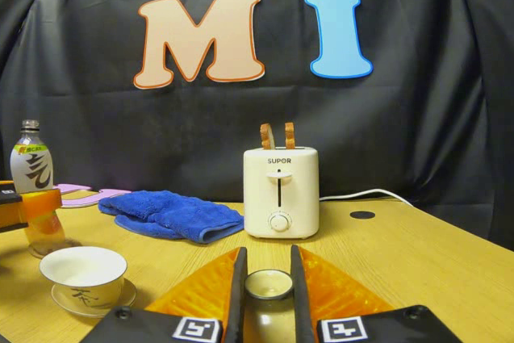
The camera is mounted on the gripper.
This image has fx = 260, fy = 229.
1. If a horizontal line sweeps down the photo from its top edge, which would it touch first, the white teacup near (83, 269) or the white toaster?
the white toaster
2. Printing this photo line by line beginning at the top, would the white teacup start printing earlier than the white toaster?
no
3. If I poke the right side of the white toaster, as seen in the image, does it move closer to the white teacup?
yes
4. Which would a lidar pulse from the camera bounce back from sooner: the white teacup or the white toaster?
the white teacup
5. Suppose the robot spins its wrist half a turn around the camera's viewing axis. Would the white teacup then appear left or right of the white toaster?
right
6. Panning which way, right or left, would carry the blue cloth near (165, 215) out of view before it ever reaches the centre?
right
